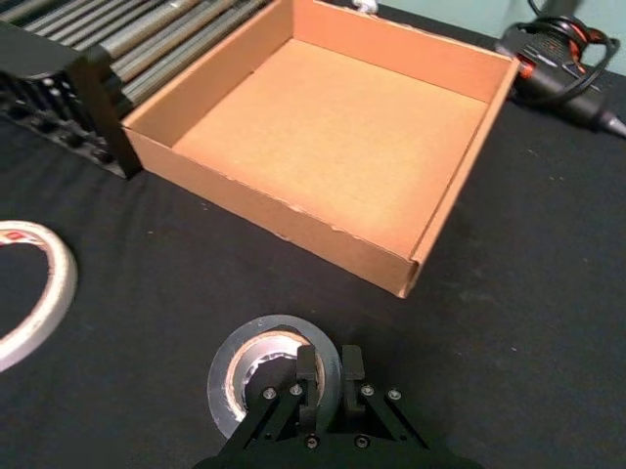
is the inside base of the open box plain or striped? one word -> Plain
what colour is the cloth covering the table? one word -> Black
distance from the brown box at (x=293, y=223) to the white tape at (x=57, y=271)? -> 13.6 cm
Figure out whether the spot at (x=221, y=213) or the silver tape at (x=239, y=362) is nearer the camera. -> the silver tape at (x=239, y=362)
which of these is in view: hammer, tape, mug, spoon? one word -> Tape
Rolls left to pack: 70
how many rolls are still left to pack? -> 70 rolls
